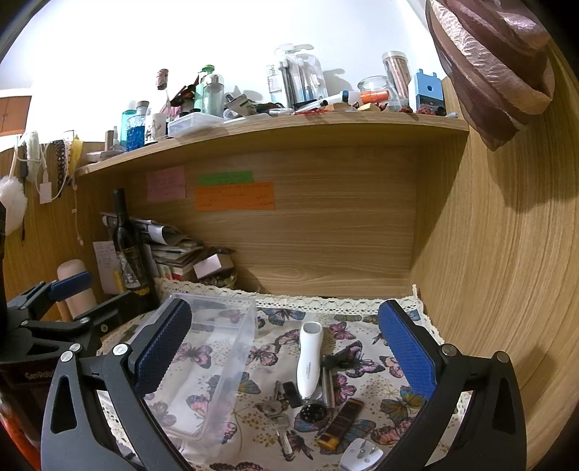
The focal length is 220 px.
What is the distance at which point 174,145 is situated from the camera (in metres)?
0.28

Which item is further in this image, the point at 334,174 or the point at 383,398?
the point at 334,174

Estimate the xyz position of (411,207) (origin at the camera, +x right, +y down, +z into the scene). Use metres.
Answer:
(0.277, -0.072, 0.424)

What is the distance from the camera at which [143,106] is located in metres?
0.32

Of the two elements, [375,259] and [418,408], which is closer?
[418,408]

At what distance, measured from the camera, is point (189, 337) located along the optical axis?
36.2cm

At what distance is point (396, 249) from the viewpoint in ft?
1.50

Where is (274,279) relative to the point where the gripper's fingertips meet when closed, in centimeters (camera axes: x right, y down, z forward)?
(-2.4, 5.9, 41.3)

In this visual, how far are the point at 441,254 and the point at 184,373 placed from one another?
44.7 cm

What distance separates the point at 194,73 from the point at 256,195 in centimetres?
40.4

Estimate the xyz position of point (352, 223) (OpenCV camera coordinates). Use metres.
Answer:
(0.148, -0.037, 0.466)

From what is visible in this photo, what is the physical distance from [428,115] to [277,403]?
406 millimetres

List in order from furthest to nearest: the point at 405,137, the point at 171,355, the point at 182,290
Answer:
the point at 182,290 > the point at 405,137 > the point at 171,355

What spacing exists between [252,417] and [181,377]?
0.13 m

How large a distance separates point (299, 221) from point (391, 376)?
0.36 meters

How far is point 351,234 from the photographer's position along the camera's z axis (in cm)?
47.4

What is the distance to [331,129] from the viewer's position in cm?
26.0

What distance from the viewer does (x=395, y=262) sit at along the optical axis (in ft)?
1.53

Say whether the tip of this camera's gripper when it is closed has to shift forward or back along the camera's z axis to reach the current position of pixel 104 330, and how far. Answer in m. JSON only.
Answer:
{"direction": "back", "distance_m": 0.038}

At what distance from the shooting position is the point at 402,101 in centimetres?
29.2

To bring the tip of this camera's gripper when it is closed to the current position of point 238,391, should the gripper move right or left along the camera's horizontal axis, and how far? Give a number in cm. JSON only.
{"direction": "left", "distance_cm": 6.3}

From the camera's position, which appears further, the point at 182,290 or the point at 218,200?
the point at 218,200

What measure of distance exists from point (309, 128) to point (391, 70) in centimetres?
26.7

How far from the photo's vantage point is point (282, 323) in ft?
1.35

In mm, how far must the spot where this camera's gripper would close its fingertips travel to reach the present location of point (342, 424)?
197

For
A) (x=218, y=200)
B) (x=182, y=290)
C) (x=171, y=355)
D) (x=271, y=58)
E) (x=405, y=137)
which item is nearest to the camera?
(x=171, y=355)

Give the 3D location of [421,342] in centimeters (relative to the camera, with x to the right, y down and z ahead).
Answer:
(5.3, 3.9, 6.8)
